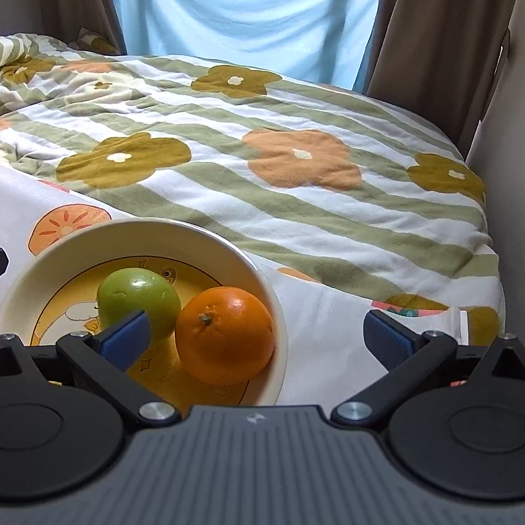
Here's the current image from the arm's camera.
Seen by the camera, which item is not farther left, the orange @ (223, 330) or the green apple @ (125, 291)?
the orange
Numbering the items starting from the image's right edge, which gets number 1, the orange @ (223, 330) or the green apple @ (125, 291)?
the orange
